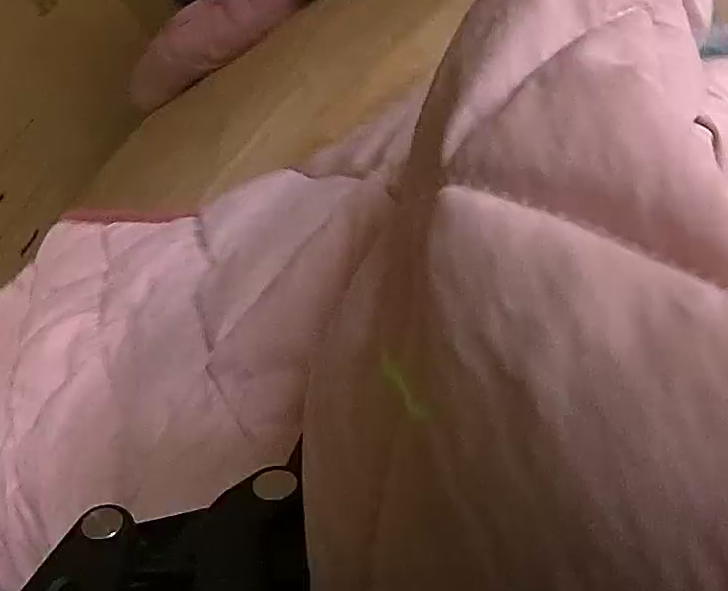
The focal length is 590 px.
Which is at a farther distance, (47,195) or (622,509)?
(47,195)

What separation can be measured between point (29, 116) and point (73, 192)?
37.2 cm

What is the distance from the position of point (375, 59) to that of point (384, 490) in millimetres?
665

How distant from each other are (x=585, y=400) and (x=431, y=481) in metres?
0.020

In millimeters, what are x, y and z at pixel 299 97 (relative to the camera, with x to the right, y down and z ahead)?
(-91, -252, 739)

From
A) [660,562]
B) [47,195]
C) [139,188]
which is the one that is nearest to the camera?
[660,562]

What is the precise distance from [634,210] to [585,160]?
0.011m

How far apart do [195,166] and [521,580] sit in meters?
0.866

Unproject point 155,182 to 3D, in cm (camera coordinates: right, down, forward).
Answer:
(-35.9, -17.8, 94.8)

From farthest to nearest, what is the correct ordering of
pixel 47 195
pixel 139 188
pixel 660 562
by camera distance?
pixel 47 195, pixel 139 188, pixel 660 562

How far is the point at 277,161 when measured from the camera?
2.009ft

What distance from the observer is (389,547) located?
6.7cm

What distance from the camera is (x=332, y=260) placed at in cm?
19.9

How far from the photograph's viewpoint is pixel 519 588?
0.053 metres

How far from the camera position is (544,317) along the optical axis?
6.5 centimetres

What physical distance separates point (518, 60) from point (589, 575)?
0.086 m

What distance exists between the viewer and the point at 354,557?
7.1 centimetres

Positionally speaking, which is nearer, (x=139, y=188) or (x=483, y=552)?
(x=483, y=552)

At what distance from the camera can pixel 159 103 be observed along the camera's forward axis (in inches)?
57.15

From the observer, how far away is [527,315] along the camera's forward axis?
66mm

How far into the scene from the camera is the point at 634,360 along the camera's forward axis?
57mm

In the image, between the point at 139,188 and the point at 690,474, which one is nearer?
the point at 690,474

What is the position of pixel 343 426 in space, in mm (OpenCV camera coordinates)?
(-3, 19, 83)
